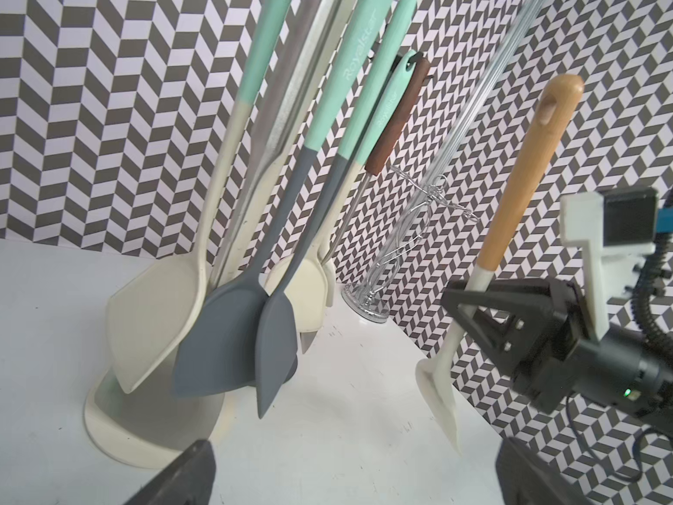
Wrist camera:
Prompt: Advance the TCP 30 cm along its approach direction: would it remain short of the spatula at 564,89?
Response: no

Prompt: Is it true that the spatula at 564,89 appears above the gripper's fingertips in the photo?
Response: yes

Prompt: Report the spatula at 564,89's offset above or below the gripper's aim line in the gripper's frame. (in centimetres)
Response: up 10.5 cm

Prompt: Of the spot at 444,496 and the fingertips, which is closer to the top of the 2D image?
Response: the fingertips

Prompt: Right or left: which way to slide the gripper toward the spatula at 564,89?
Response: right

